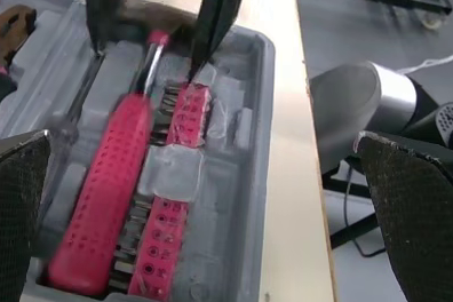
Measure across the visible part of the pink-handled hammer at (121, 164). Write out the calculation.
Physical size ≈ 2.2 cm
Opposite edges: (95, 153), (139, 172)
Size in pixels = sqrt((139 - 95)^2 + (172 - 153)^2) = 48 px
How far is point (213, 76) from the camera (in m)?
0.266
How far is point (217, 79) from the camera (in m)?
0.269
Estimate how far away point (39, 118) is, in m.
0.221
